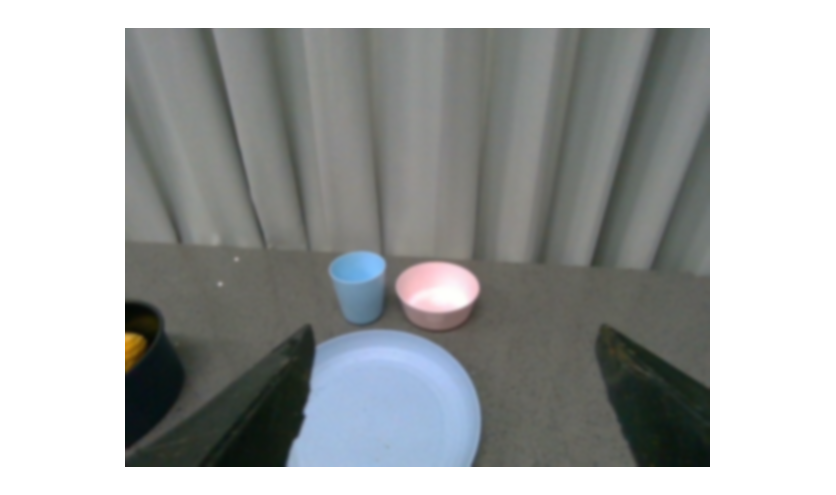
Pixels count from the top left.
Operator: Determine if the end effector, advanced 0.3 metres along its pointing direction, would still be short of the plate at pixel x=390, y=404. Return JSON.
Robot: {"estimate": false}
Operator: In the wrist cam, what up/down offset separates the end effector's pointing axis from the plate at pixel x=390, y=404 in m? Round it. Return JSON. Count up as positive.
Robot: {"up_m": -0.27}
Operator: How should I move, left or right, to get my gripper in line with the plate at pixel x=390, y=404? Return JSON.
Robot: {"estimate": "left"}
